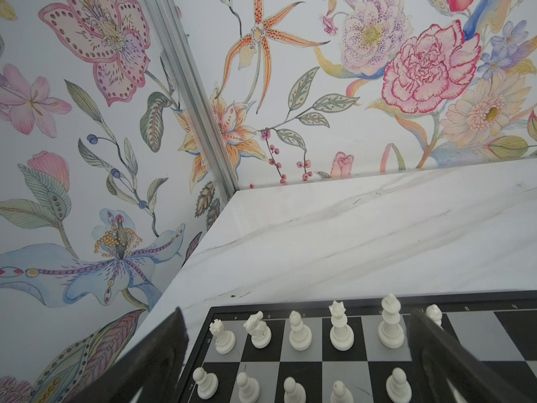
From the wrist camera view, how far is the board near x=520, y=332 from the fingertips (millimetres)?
210 mm.
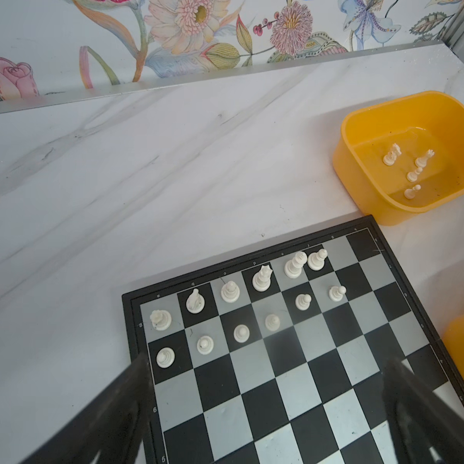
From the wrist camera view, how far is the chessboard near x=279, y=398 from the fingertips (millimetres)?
188 mm.
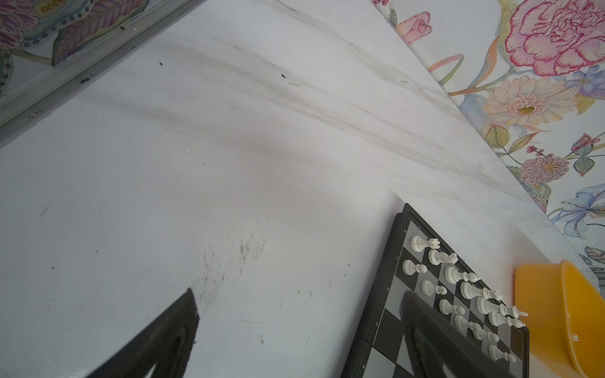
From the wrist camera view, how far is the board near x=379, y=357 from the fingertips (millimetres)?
178 mm.
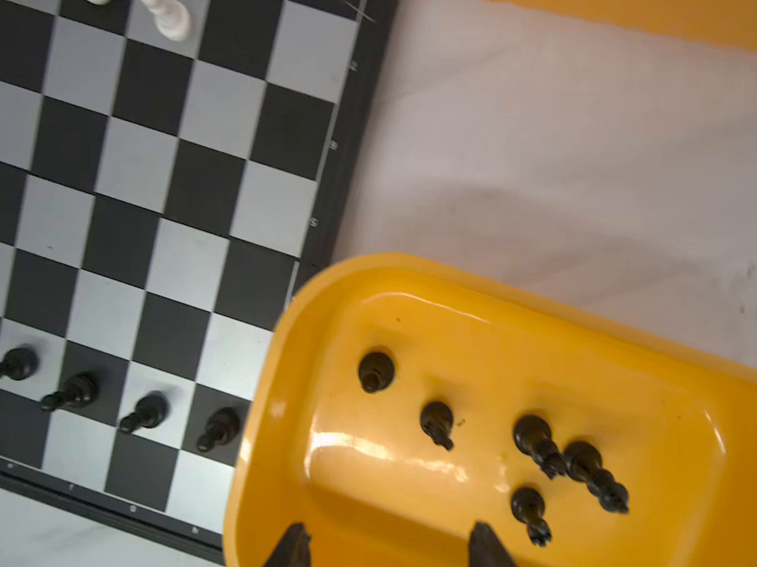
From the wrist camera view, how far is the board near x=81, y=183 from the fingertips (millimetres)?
219 mm.
